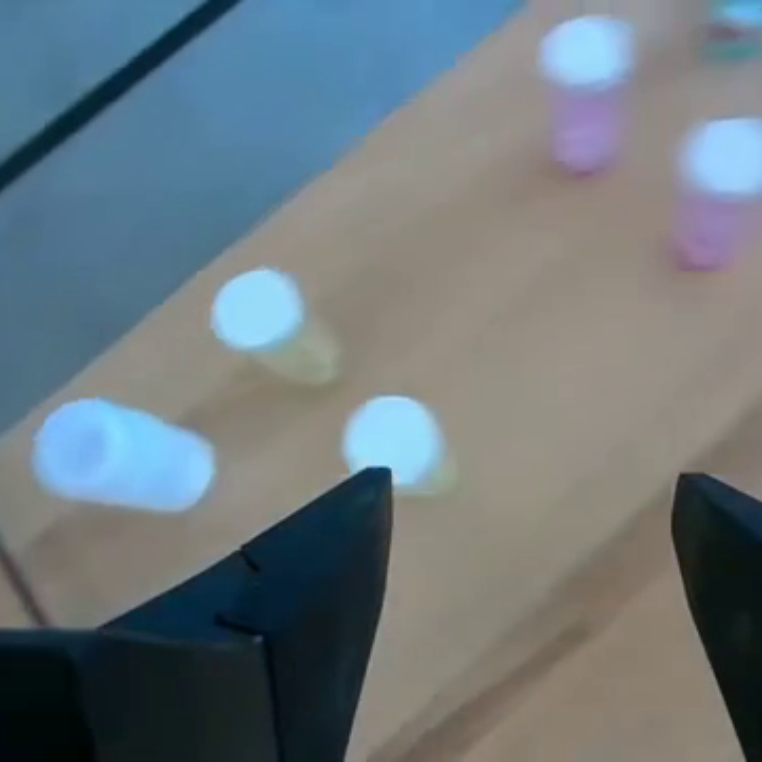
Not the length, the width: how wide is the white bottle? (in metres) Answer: Maybe 0.032 m.
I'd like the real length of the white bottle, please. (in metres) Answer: Best guess, 0.066 m.
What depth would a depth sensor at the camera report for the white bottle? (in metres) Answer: Roughly 0.216 m.
